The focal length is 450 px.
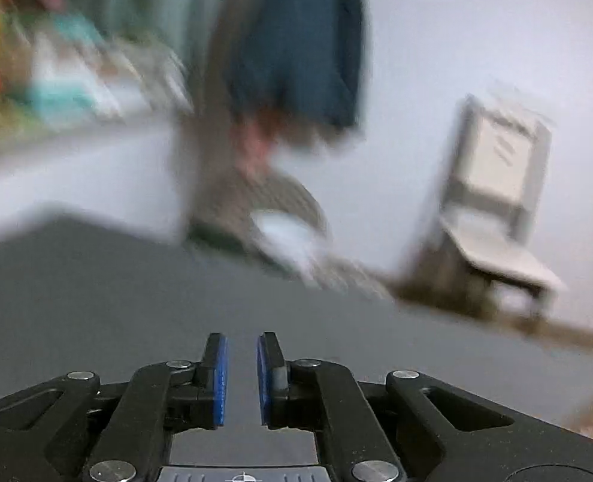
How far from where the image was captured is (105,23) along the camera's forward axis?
1189mm

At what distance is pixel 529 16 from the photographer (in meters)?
1.57

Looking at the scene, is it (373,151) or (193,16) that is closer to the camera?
(193,16)

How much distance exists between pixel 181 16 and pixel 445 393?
1.35m

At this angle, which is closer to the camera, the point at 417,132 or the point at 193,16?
the point at 193,16

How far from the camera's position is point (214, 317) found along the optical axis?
1.987 ft

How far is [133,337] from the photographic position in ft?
1.69

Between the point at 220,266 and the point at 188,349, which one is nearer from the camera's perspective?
the point at 188,349

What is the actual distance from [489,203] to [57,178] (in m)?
1.59

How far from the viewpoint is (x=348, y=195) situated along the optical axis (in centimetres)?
182.9

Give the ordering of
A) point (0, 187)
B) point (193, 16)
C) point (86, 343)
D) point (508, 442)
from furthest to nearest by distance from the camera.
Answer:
point (193, 16)
point (0, 187)
point (86, 343)
point (508, 442)

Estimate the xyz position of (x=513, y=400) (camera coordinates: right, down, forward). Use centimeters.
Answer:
(33.2, 23.4, 60.8)

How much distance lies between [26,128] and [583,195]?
6.762ft

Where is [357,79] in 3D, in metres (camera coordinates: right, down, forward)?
(0.218, -0.555, 1.512)

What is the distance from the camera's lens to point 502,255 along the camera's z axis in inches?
61.48

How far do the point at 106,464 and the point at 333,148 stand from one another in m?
1.76

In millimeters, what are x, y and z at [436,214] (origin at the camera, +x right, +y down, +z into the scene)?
(581, -108, 1836)

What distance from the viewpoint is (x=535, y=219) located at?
5.946ft

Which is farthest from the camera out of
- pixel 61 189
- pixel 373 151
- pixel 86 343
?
pixel 373 151

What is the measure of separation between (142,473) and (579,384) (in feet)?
2.80

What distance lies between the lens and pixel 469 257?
141.5 cm

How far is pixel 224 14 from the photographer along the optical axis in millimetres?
1518

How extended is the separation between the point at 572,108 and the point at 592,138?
0.17 meters
